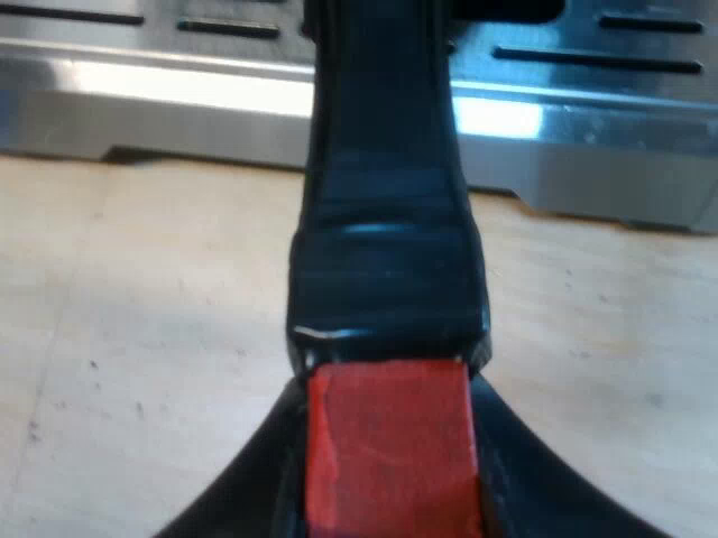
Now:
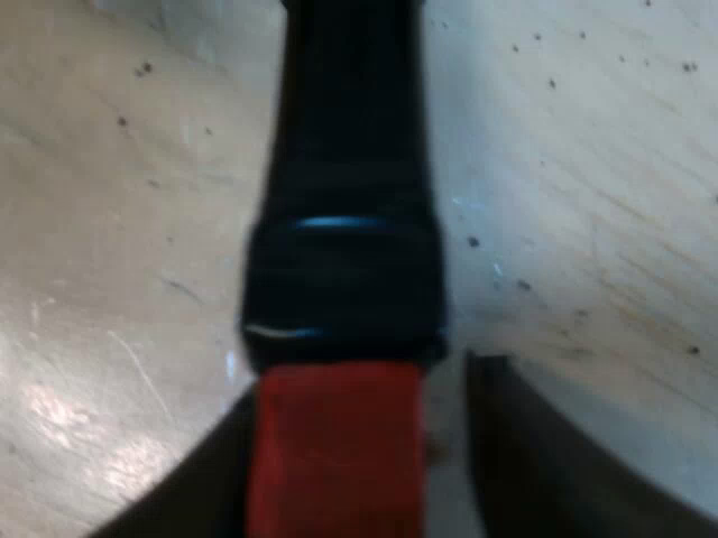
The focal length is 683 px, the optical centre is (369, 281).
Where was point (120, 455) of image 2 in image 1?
out of view
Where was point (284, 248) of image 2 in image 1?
moved
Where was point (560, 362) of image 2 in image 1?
out of view
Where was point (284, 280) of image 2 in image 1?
moved
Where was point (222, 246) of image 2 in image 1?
out of view
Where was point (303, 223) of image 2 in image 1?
moved
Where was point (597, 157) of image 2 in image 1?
out of view
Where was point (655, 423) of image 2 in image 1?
out of view
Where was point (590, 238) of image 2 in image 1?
out of view
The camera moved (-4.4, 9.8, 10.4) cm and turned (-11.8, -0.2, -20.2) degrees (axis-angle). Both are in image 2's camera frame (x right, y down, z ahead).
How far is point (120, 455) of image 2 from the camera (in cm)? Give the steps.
Same point in image 1: out of view, so can't triangulate
Depth by eye ≈ 13.0 cm
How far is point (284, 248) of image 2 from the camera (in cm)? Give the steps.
Same point in image 1: it moved, so can't triangulate
Depth by eye ≈ 10.3 cm
